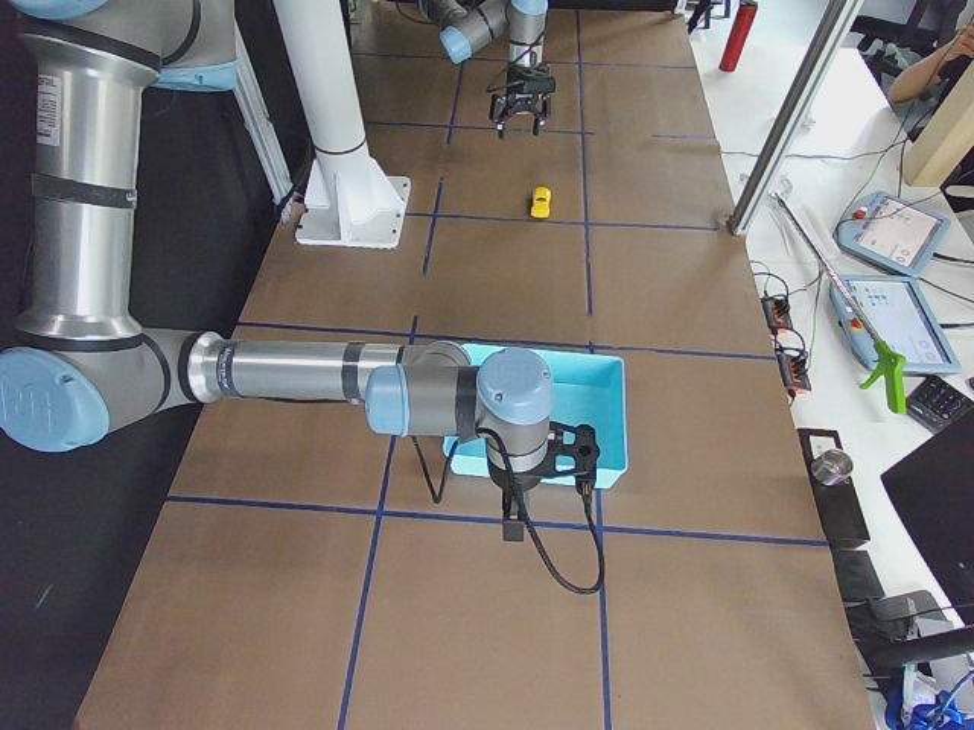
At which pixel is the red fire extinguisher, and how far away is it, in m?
(740, 28), 1.991 m
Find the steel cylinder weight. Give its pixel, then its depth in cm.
(831, 467), 108.4 cm
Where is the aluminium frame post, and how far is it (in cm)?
(778, 155), 124.5 cm
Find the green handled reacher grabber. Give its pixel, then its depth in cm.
(891, 364), 123.1 cm
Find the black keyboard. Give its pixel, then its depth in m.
(935, 403), 1.254 m
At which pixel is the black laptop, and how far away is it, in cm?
(932, 488), 90.3 cm
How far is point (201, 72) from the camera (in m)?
0.650
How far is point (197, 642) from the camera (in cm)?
90.4
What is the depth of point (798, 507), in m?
1.031
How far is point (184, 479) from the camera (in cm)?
105.9
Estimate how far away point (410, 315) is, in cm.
128.7
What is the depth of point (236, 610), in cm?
93.0
